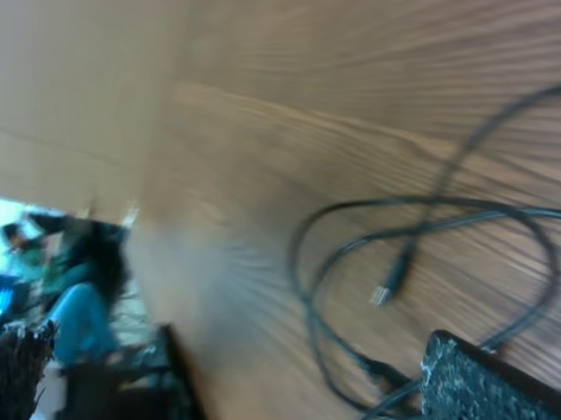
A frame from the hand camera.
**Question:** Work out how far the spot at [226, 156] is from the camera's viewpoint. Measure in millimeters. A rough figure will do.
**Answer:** 546

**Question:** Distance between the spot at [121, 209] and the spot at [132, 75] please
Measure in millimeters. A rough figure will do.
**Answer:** 313

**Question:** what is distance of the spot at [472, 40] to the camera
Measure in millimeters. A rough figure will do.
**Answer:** 279

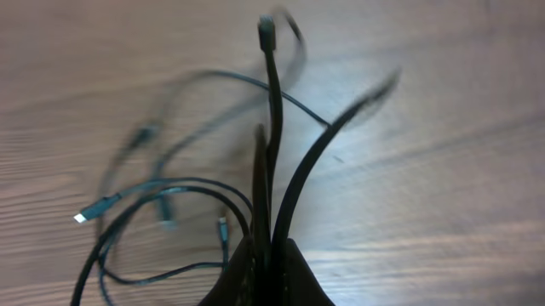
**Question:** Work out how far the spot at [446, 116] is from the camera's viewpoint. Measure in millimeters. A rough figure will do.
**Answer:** 300

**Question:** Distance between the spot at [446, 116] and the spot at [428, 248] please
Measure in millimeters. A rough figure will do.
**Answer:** 148

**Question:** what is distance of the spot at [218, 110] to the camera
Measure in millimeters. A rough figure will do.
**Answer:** 309

